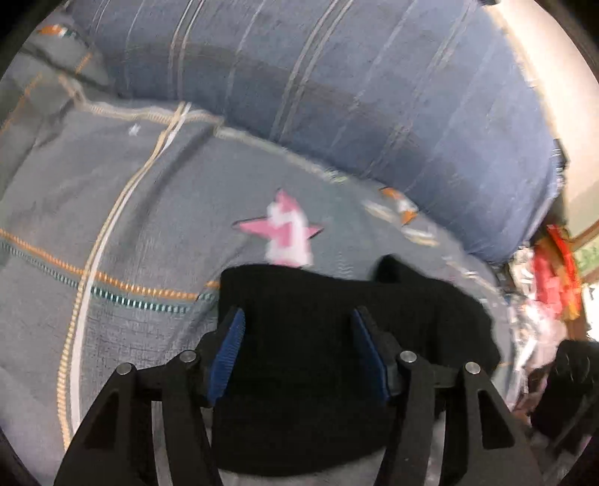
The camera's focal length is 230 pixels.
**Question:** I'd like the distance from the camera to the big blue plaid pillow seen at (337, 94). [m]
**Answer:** 0.238 meters

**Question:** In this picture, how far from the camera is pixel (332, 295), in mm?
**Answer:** 146 millimeters

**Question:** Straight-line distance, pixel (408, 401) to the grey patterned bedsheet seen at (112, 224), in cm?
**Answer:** 18.3 centimeters

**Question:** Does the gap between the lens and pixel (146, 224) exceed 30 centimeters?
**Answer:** nope

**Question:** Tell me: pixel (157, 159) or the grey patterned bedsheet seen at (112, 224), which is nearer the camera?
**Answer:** the grey patterned bedsheet seen at (112, 224)

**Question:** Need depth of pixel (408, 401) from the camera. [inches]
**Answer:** 2.0 inches

